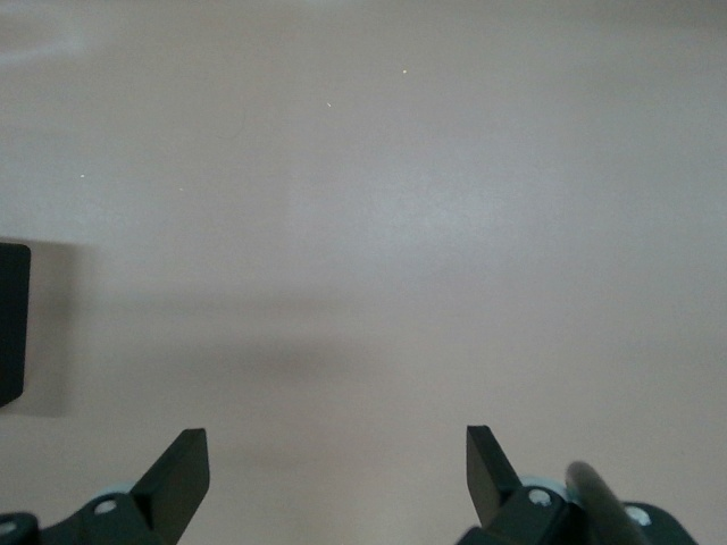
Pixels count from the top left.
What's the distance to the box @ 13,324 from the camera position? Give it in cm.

60.1 cm from the camera.

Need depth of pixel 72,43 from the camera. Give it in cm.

The depth is 61.1 cm.

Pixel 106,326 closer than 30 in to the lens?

yep

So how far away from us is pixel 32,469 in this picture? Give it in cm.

Estimated at 64.3 cm.

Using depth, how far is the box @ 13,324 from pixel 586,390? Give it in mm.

It comes to 825 mm.

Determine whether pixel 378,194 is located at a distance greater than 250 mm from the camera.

yep

